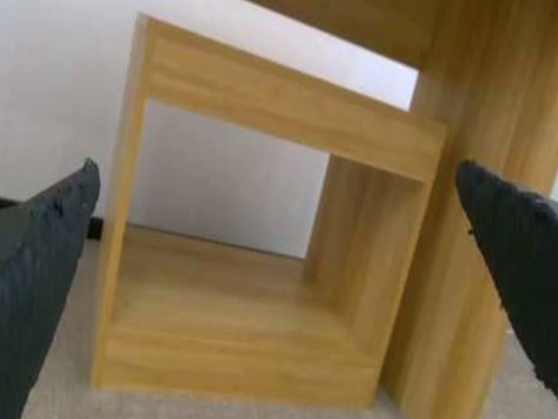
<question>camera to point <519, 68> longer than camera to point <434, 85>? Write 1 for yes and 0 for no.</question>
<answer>0</answer>
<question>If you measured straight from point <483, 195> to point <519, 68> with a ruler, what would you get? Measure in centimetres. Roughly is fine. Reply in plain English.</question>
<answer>Close to 81 centimeters.</answer>
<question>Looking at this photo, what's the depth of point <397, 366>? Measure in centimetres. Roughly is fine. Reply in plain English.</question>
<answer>The depth is 101 centimeters.</answer>
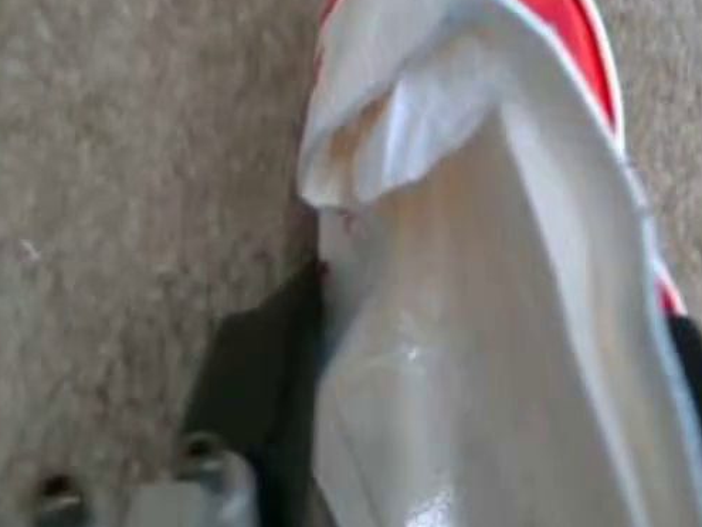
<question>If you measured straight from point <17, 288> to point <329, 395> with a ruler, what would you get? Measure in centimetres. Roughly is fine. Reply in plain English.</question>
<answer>Close to 5 centimeters.</answer>
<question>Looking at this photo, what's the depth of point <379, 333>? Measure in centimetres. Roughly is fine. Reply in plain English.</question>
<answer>The depth is 12 centimeters.</answer>
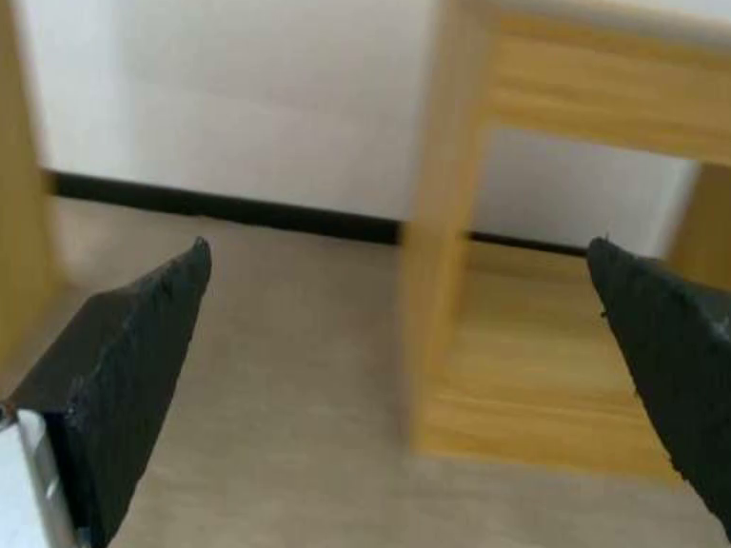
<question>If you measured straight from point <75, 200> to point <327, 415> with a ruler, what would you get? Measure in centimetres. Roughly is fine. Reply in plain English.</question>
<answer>Close to 78 centimeters.</answer>
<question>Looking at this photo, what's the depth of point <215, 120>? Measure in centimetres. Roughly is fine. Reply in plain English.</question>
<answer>The depth is 102 centimeters.</answer>
